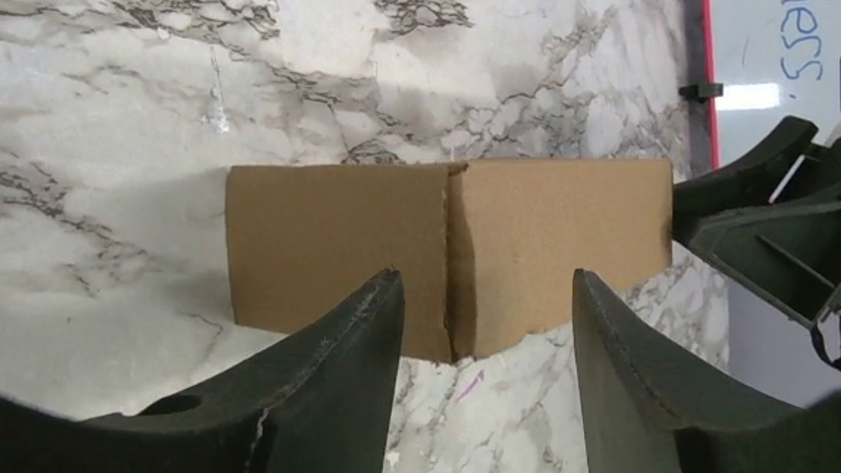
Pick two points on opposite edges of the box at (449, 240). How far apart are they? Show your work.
Physical span ≈ 4.9 cm
Edges: (447, 163), (453, 360)
Span in pixels = sqrt((453 - 447)^2 + (360 - 163)^2) = 197 px
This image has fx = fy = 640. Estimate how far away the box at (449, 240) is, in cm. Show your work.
Distance = focal length * physical span / span in pixels = 640 * 4.9 / 197 = 15.9 cm
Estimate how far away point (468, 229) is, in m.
0.16
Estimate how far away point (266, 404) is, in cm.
7.2
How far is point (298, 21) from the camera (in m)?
0.23
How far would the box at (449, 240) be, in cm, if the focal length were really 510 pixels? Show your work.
Distance = focal length * physical span / span in pixels = 510 * 4.9 / 197 = 12.7 cm
